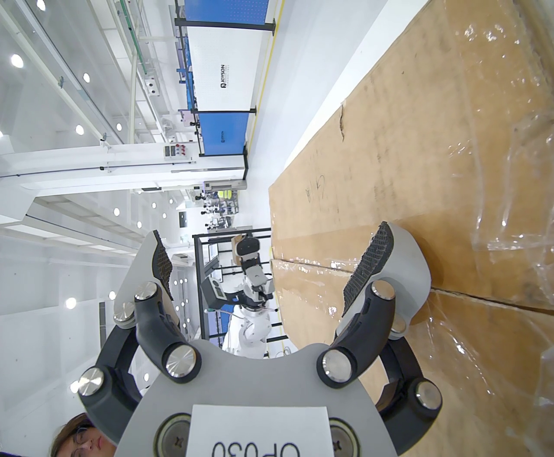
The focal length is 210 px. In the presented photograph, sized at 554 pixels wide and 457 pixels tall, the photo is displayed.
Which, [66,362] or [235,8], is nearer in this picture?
[235,8]

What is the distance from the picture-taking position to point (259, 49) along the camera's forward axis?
8.516 feet

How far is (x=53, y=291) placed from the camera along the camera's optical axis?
150.29 inches

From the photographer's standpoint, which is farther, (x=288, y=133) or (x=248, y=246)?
(x=288, y=133)

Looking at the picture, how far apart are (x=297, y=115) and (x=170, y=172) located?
2.38 metres

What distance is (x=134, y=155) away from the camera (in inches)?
126.84

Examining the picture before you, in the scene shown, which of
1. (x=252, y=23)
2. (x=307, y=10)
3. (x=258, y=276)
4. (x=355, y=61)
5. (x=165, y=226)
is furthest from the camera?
(x=165, y=226)

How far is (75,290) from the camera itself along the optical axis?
4.29m

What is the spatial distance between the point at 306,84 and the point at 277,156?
1.03 meters

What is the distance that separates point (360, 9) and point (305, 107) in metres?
0.82

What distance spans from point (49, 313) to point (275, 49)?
5.86 meters

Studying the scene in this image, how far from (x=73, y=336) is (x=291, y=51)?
6.31 metres

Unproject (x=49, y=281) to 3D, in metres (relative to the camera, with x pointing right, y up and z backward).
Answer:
(-4.223, -1.179, -3.777)

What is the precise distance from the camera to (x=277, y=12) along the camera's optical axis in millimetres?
2159

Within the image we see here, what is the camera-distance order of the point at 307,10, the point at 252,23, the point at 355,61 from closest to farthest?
the point at 355,61, the point at 307,10, the point at 252,23

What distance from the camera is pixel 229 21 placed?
7.334 ft

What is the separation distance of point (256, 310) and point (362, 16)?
5.195 feet

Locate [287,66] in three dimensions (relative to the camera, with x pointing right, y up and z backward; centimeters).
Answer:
(20.9, 161.8, -210.0)

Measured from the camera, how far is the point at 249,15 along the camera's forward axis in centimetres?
219.9

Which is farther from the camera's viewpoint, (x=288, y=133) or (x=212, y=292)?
(x=288, y=133)

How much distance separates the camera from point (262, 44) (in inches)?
100.60

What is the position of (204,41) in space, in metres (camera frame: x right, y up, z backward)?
(-0.759, 2.187, -2.405)

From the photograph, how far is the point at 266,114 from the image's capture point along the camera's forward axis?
2970 mm
